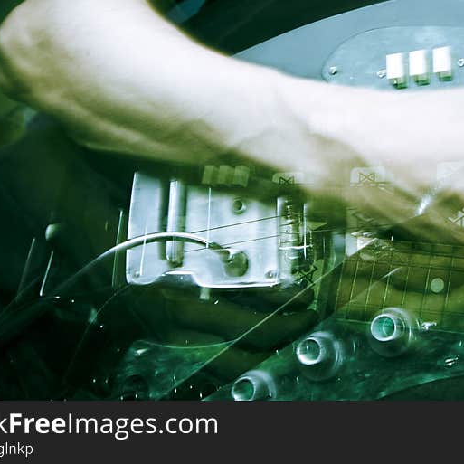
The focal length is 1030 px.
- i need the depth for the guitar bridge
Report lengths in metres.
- 0.597 m
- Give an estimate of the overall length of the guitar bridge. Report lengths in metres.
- 0.117 m
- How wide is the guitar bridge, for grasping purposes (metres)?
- 0.062 m
